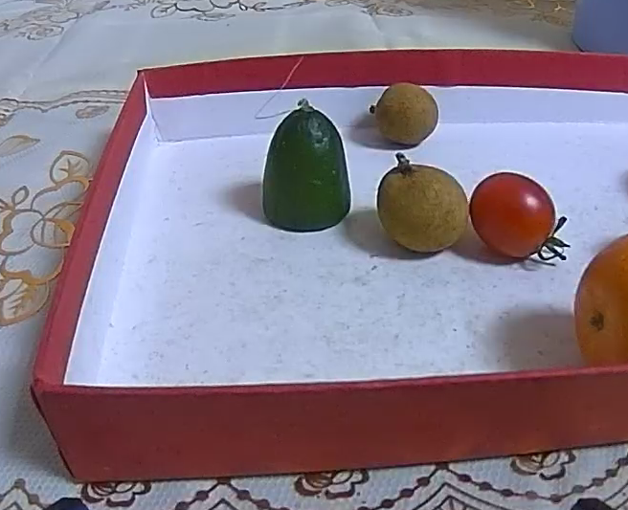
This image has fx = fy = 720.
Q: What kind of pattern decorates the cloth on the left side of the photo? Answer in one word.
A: Floral
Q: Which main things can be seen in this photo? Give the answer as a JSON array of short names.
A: ["tablecloth", "red box", "dark green cucumber piece", "brown round fruits", "red tomato", "orange fruit"]
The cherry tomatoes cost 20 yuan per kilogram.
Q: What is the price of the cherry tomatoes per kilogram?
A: The cherry tomatoes cost 20 yuan per kilogram.
Q: What distance separates the spot at pixel x=209, y=217 from the camera? Use centimeters.
A: about 25.2 cm
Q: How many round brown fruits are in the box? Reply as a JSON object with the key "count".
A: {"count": 2}
